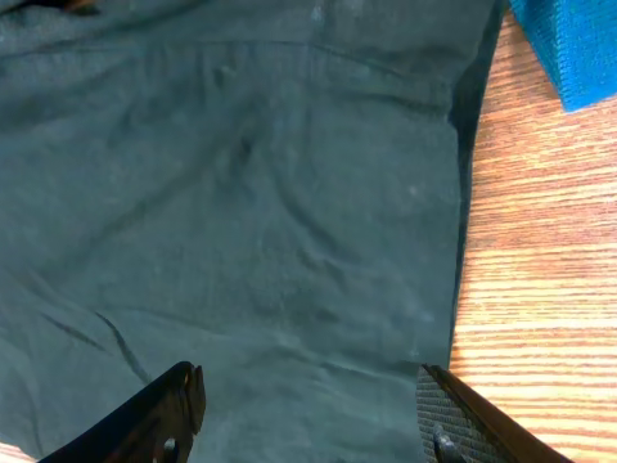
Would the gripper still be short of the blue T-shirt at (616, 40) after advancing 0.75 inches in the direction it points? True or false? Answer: true
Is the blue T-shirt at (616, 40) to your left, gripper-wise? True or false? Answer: false
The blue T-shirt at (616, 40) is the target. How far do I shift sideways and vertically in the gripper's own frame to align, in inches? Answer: The gripper should go 3.1 inches to the right and 2.8 inches up.
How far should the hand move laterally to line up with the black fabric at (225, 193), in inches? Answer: Something like 1.4 inches to the left.
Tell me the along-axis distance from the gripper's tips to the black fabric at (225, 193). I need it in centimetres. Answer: About 9.5 centimetres.
